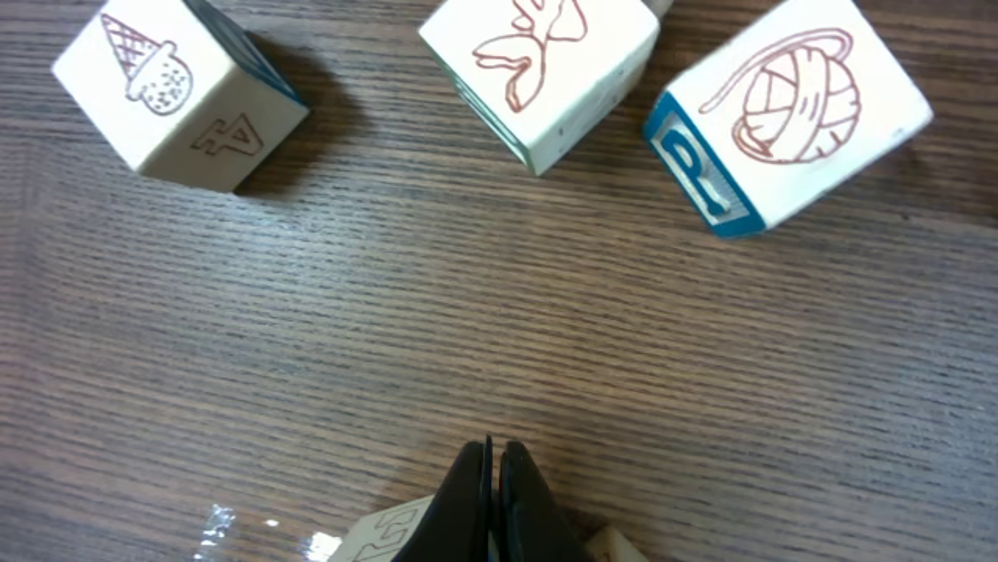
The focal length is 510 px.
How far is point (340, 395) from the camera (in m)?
0.124
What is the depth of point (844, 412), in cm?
10.8
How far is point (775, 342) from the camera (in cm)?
10.9
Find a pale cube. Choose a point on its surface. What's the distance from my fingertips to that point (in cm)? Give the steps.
Where the fingertips would meet: pixel (493, 466), depth ≈ 9.5 cm
Pale cube: pixel (796, 106), depth ≈ 8.0 cm
Forward = object depth − fingertip depth = 8.0 − 9.5 = -1.5 cm
Right of the fingertips ≈ 4.8 cm
Down from the fingertips ≈ -6.2 cm
Distance = √(forward² + right² + down²) = √((-1.5)² + 4.8² + (-6.2)²) = 8.0 cm
